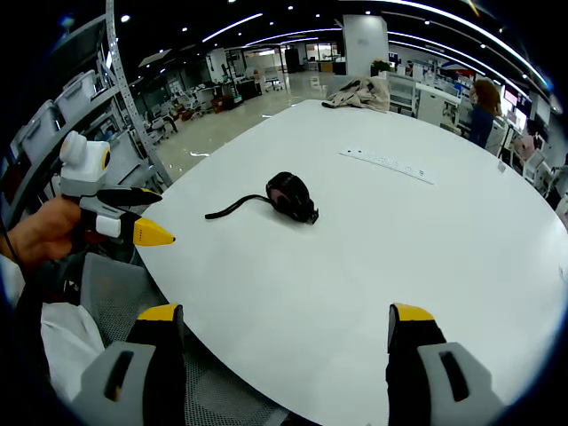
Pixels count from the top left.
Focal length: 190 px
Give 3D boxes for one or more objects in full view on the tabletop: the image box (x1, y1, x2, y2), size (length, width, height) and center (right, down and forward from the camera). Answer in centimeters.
1. black tape measure: [205, 172, 319, 224], [22.6, 5.3, 8.4], [-4.9, -1.6, 36.6] cm

